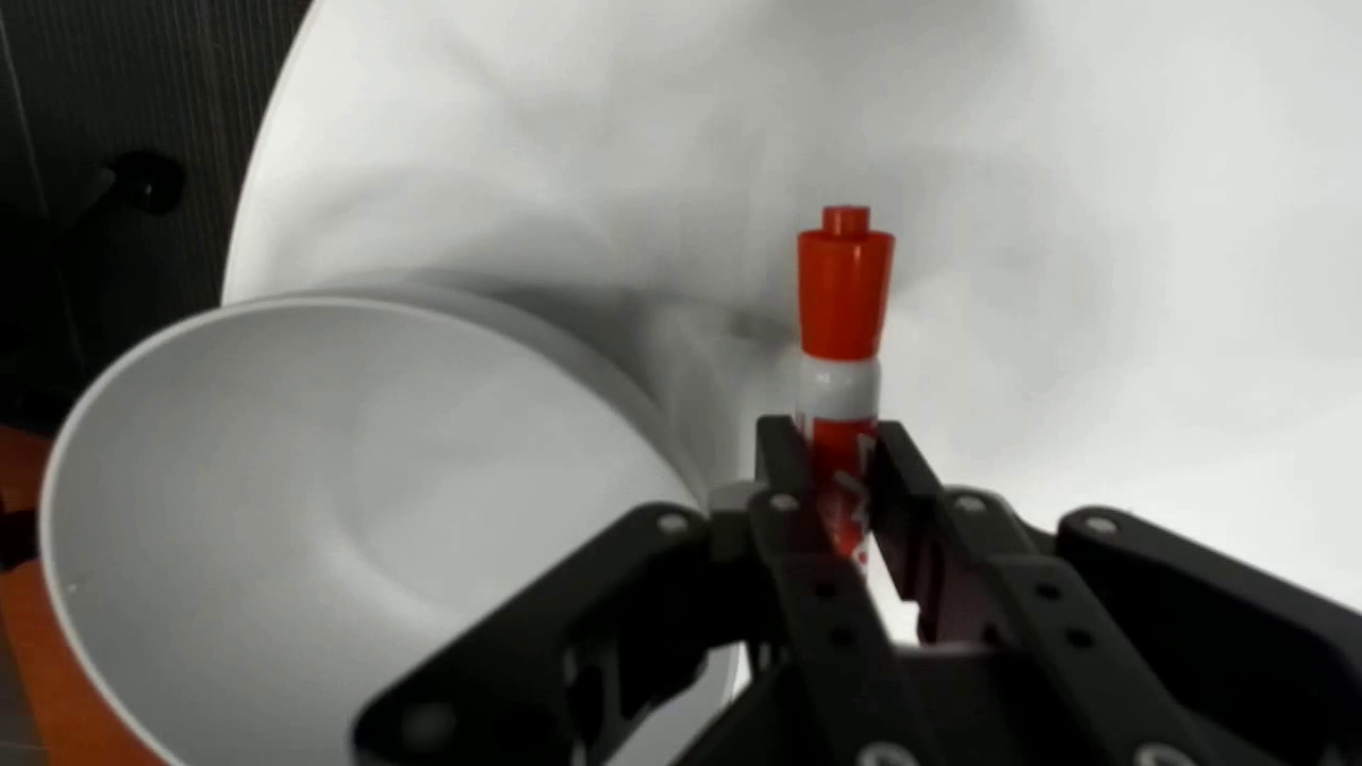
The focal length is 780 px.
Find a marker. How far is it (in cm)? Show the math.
Position in the image: (844, 251)
Edges: (800, 383), (878, 390)
Span in the image = √((878 − 800)² + (390 − 383)²) = 78 px
Actual span ≈ 1.6 cm
Depth = focal length × actual span / span in the image = 780 × 1.6 / 78 = 16.0 cm
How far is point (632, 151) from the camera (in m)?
0.206
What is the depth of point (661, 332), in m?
0.229
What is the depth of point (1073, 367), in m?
0.225
